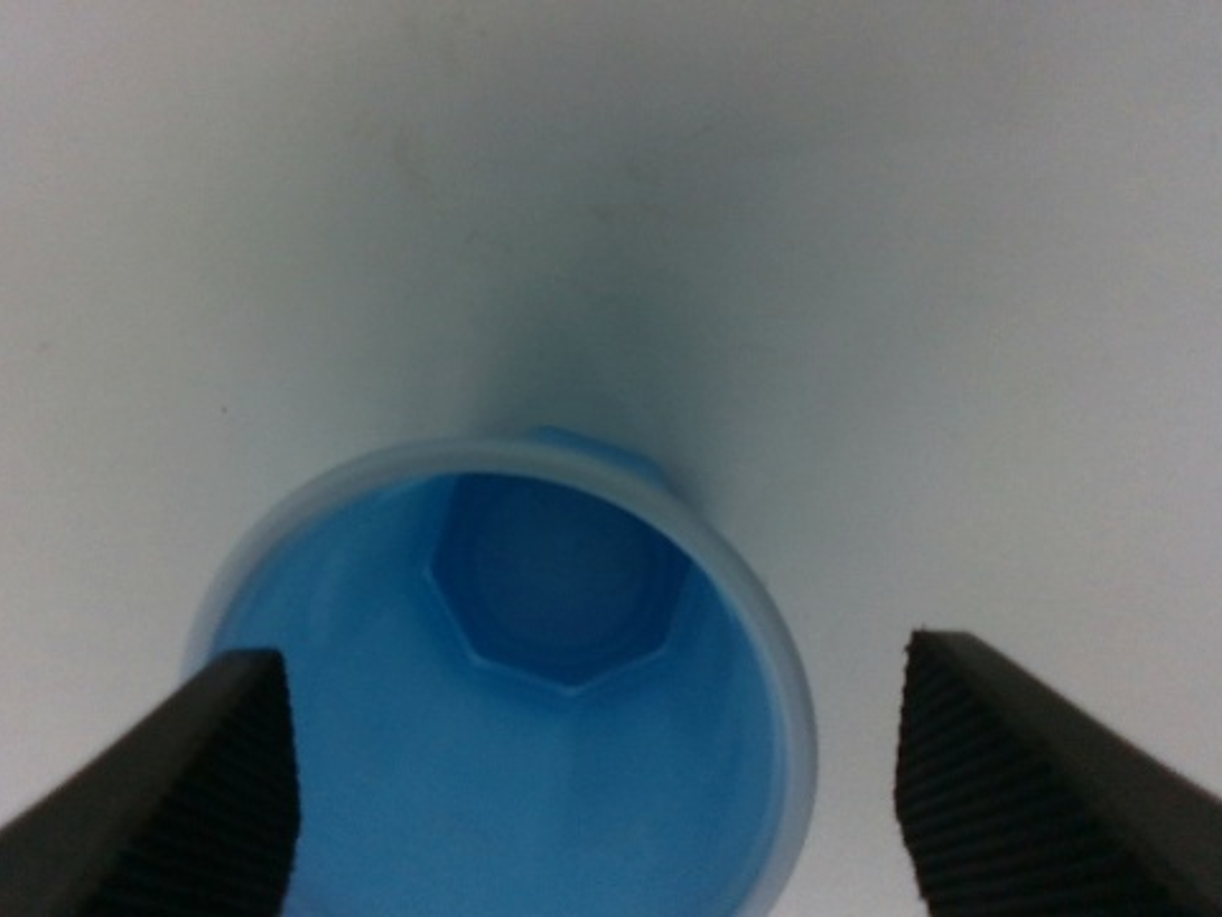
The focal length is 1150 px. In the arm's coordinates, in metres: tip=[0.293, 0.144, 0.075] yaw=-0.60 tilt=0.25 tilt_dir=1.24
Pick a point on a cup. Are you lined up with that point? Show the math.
Cup: pixel (502, 686)
Where the gripper would land: (619, 610)
Gap right in the image ~ -0.019 m
Gap up in the image ~ -0.013 m
Image right, in the arm's axes = (cos(yaw), sin(yaw)) = (cos(-0.60), sin(-0.60)) = (0.825, -0.565)
Image up, in the arm's axes = (-sin(yaw), cos(yaw)) = (0.565, 0.825)
Move = gap right * image right + gap up * image up = -0.019 * (0.825, -0.565) + (-0.013) * (0.565, 0.825) = (-0.023, 0.000) m
New position = tip + move = (0.293, 0.144) + (-0.023, 0.000) = (0.270, 0.144) m
Distance to move = sqrt((-0.023)**2 + 0.000**2) = 0.023 m
Lined up (within 0.02 m)? 0.023 >= 0.02, so no
